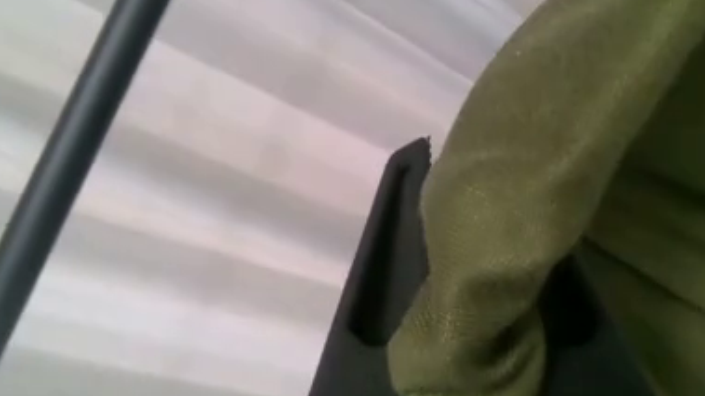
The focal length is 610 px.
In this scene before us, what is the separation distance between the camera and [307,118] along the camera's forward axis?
108.2 centimetres

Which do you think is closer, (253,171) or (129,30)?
(129,30)

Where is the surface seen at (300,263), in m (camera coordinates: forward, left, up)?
(1.131, 0.093, -0.121)

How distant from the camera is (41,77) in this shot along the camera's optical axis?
2.882 feet

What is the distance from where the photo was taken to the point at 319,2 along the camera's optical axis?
103.8cm

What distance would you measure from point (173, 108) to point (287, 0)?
0.263m

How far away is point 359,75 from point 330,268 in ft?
1.222

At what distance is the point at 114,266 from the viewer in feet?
3.219

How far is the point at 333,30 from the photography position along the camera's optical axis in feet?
3.496

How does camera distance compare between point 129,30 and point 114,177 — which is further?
point 114,177

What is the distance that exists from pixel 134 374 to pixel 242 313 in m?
0.199

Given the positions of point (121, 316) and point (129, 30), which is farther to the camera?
point (121, 316)

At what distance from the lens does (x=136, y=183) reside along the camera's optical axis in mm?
966

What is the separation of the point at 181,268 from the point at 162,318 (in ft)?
0.293

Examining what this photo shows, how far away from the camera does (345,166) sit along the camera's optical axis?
1.141 metres

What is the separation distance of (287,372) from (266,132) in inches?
18.43

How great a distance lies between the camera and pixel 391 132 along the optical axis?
45.92 inches

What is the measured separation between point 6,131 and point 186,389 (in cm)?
52.0

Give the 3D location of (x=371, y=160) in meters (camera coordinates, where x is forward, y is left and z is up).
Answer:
(1.157, -0.039, 0.072)

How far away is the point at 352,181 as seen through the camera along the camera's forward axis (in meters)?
1.159

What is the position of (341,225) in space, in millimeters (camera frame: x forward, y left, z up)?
(1165, 18, -54)
